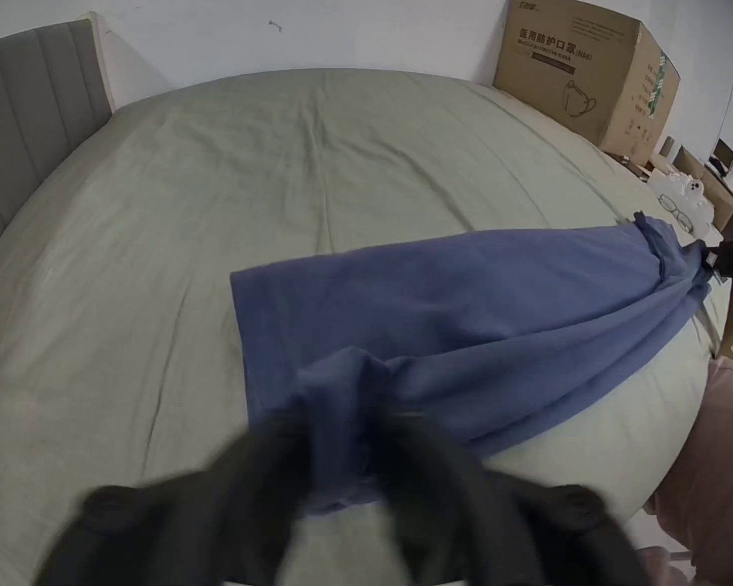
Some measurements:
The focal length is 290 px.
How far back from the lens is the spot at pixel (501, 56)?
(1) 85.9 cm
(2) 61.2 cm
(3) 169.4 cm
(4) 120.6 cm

1

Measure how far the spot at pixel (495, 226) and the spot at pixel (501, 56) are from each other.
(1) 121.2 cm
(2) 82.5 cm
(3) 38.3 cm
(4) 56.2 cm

1

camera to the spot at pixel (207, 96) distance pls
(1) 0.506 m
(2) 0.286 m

1

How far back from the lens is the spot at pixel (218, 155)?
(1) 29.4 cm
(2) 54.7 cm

1

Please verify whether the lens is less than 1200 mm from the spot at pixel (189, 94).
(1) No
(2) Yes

2

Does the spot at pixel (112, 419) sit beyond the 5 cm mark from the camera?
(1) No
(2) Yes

2

